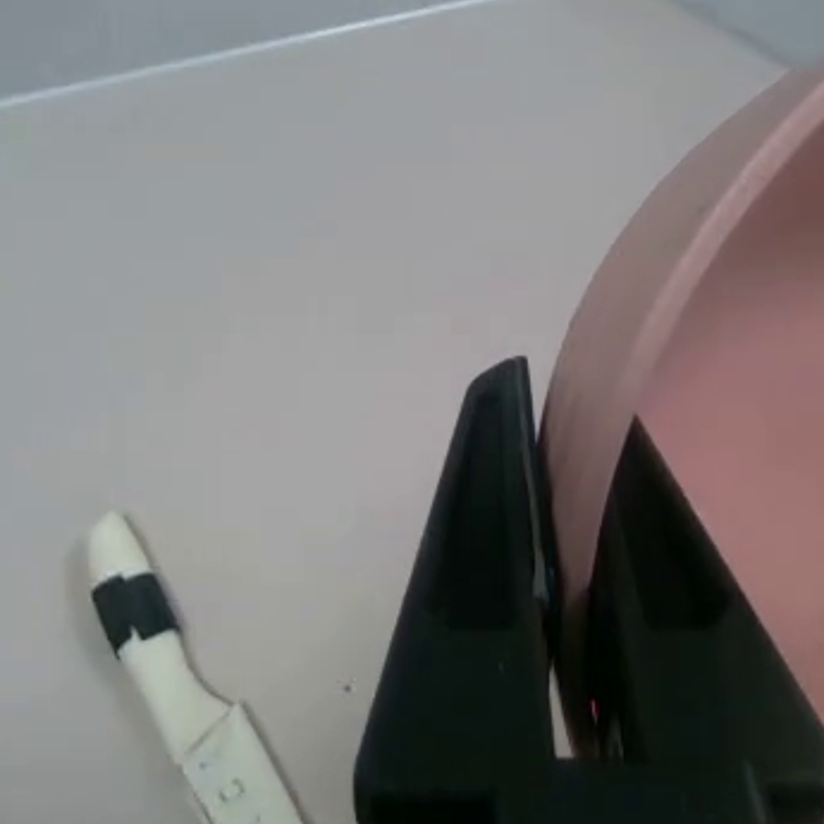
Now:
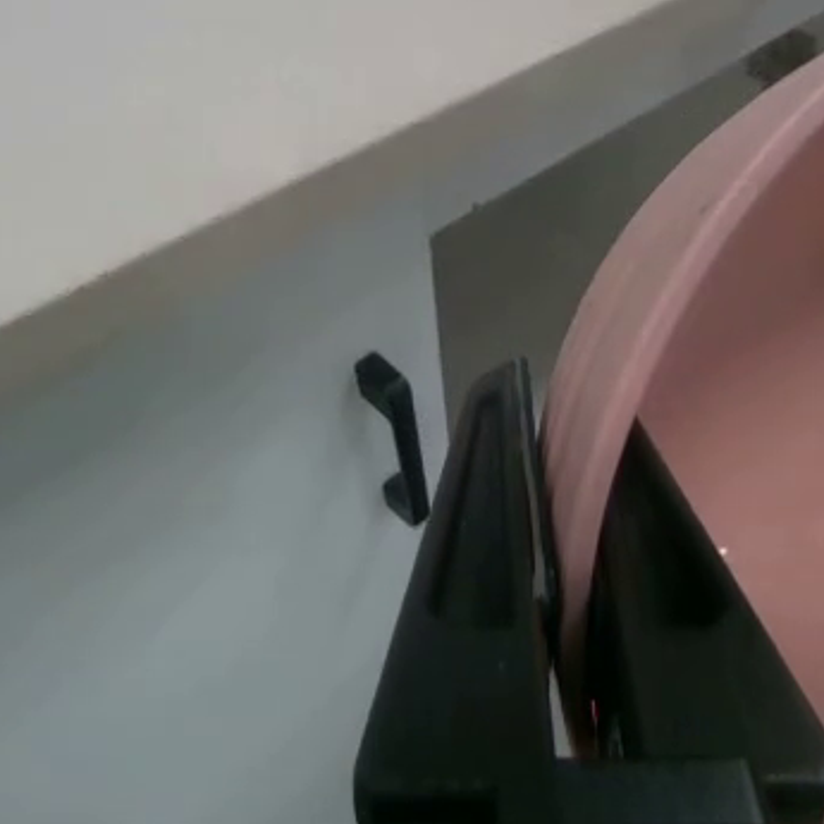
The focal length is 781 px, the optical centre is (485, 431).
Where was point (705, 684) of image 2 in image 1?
on the gripper
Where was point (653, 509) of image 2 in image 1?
on the gripper
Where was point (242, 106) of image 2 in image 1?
hidden
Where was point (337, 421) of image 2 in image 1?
out of view
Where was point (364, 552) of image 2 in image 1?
out of view
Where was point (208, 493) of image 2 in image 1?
out of view
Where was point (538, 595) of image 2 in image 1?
on the gripper
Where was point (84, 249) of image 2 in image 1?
out of view
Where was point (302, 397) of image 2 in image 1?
out of view
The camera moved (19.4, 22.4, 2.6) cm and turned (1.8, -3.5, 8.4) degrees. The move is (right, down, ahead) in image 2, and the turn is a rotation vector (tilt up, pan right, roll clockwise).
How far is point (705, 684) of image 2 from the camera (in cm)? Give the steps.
Match in image 1: it moves with the camera, so can't triangulate
Depth ≈ 6.9 cm
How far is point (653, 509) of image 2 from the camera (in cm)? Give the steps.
Match in image 1: it moves with the camera, so can't triangulate
Depth ≈ 8.7 cm
